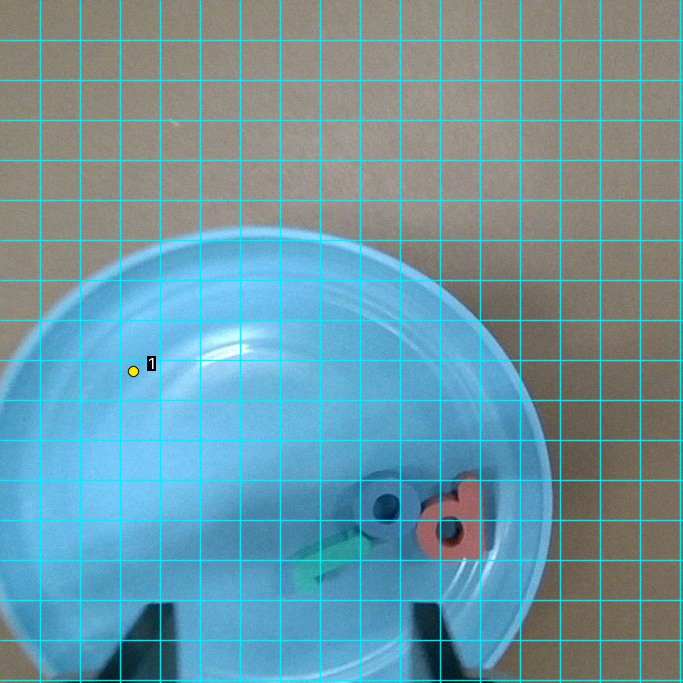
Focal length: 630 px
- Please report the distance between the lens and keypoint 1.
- Its depth is about 224 millimeters.
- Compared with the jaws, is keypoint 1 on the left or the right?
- It's left for keypoint 1.
